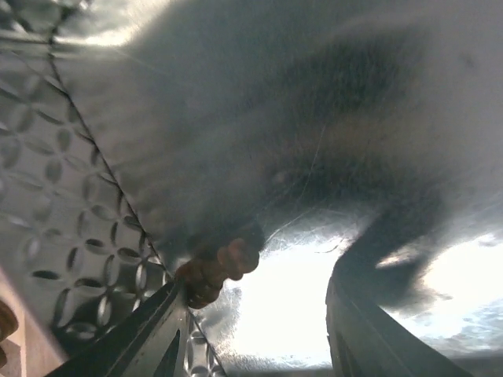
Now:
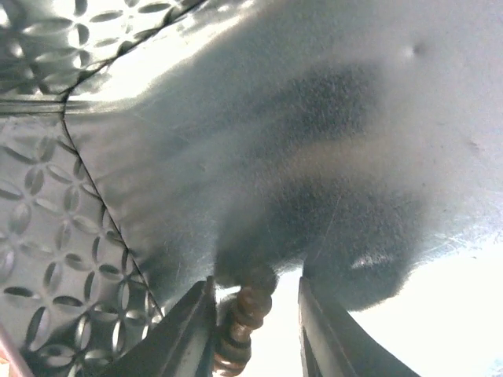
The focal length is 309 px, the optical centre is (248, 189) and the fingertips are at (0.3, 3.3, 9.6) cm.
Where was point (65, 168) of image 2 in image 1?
[56, 110]
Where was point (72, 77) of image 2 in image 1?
[54, 13]
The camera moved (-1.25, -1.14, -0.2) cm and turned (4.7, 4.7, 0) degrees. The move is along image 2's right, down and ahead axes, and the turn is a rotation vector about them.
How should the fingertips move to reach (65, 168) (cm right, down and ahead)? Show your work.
In image 1: (56, 110)
Lens distortion: small
Without the rotation = (56, 110) rotated by (-4.7, -4.7, 0) degrees = (23, 133)
Shift in x = 23 - 65 = -42 px
Pixels from centre = 23 - 248 = -225 px
Depth = (focal length · move right - pixels from centre · move ahead) / shift = (309 · (-1.25) - (-225) · (-0.2)) / (-42) = (-386.25 - 45) / (-42) = -431.25 / (-42) = 10.3 cm
Right of the camera = (x - centre x) · depth / focal length = (65 - 248) · 10.3 / 309 = -6.1 cm
Down from the camera = (y - centre y) · depth / focal length = (168 - 189) · 10.3 / 309 = -0.7 cm
From the fingertips = (right, down, depth) - fingertips = (-6.1, -0.7, 10.3) - (0.3, 3.3, 9.6) = (-6.4, -4.0, 0.7) cm
Between the fingers? no
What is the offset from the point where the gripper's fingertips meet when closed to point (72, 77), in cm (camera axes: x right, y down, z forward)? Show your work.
In image 1: (54, 13)
Lens distortion: small
Without the rotation = (54, 13) rotated by (-4.7, -4.7, 0) degrees = (26, 36)
Shift in x = 26 - 72 = -46 px
Pixels from centre = 26 - 248 = -222 px
Depth = (focal length · move right - pixels from centre · move ahead) / shift = (309 · (-1.25) - (-222) · (-0.2)) / (-46) = (-386.25 - 44.4) / (-46) = -430.65 / (-46) = 9.4 cm
Right of the camera = (x - centre x) · depth / focal length = (72 - 248) · 9.4 / 309 = -5.4 cm
Down from the camera = (y - centre y) · depth / focal length = (77 - 189) · 9.4 / 309 = -3.4 cm
From the fingertips = (right, down, depth) - fingertips = (-5.4, -3.4, 9.4) - (0.3, 3.3, 9.6) = (-5.7, -6.7, -0.2) cm
Between the fingers? no
